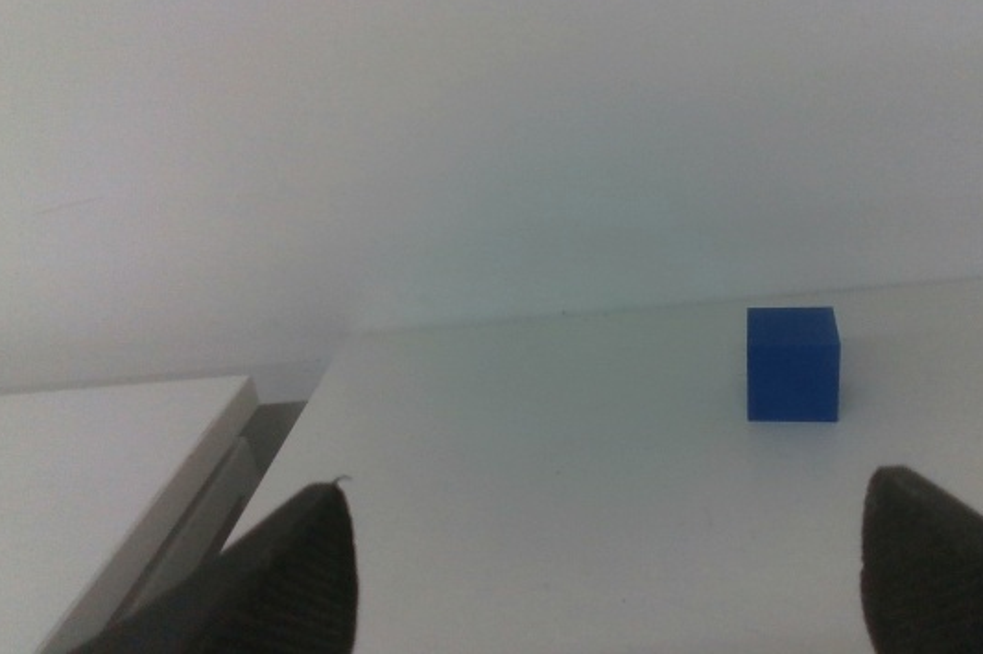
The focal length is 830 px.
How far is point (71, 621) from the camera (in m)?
0.400
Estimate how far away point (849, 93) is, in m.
0.591
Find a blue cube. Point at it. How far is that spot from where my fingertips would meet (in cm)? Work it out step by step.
Where the fingertips would meet: pixel (616, 527), depth ≈ 11.9 cm
Blue cube: pixel (793, 363), depth ≈ 47.1 cm
Ahead = object depth - fingertip depth = 47.1 - 11.9 = 35.2 cm
Right of the fingertips ≈ 11.1 cm
Down from the fingertips ≈ -0.8 cm
Straight-line distance = sqrt(ahead^2 + right^2 + down^2) = sqrt(35.2^2 + 11.1^2 + (-0.8)^2) = 36.9 cm
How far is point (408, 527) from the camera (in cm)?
44.0
